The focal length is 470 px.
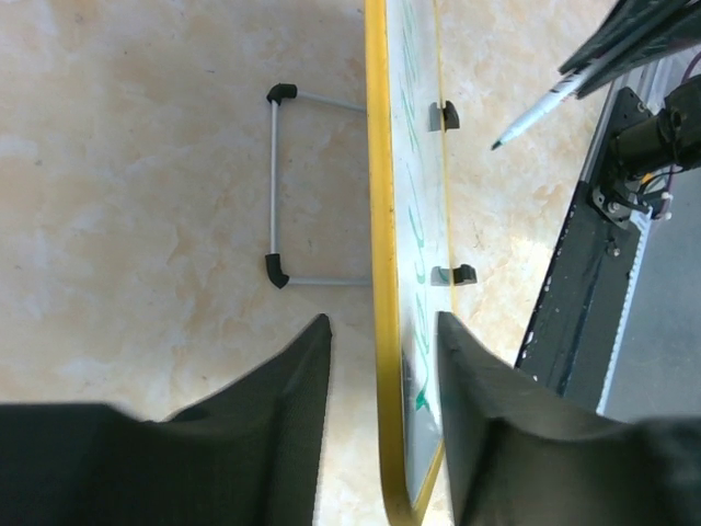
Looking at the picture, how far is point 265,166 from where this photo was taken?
0.362 meters

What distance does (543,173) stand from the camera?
0.505 meters

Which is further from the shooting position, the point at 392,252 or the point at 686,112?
the point at 686,112

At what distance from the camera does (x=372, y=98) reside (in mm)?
132

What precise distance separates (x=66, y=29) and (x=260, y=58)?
0.127 m

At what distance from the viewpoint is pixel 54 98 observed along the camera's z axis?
306 mm

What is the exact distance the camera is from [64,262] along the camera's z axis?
29.4cm

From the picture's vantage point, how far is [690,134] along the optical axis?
18.03 inches

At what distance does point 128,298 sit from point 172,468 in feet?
0.940

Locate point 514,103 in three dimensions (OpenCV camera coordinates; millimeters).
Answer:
(178, -173, 501)

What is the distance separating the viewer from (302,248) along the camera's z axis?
1.196ft

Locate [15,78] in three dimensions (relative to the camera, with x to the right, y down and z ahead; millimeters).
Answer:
(-202, -112, 299)

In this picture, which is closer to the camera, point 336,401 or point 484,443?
point 484,443

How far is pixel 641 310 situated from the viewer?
21.27 inches

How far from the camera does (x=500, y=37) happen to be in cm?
50.8

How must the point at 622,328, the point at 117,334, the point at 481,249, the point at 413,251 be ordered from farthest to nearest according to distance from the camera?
the point at 622,328, the point at 481,249, the point at 117,334, the point at 413,251

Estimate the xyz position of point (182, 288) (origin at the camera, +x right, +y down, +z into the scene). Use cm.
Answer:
(-11.1, 1.7, 32.1)

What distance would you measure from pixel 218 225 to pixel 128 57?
12.7 centimetres

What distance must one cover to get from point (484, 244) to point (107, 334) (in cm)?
32.1

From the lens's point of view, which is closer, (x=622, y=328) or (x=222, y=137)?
(x=222, y=137)

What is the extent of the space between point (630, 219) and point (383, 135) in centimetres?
54.7

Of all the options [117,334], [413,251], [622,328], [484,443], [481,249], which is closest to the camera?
[484,443]

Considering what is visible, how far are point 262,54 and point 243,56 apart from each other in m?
0.016
